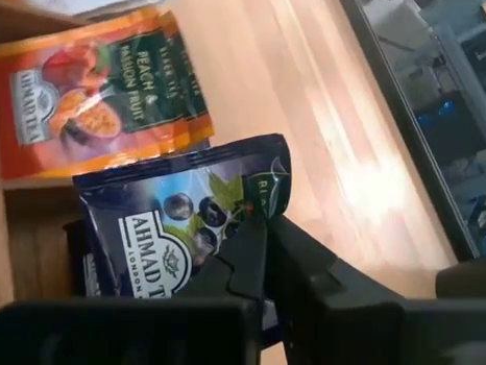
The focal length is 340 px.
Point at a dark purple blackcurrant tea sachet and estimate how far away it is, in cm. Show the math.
Pixel: (169, 204)
Edges: (90, 243), (288, 198)
Size in pixels = sqrt((288 - 90)^2 + (243 - 198)^2) = 203 px
Actual size ≈ 6.2 cm
Distance = focal length * actual size / size in pixels = 340 * 6.2 / 203 = 10.4 cm
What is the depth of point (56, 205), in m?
0.143
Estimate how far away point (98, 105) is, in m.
0.139
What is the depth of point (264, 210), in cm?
10.6
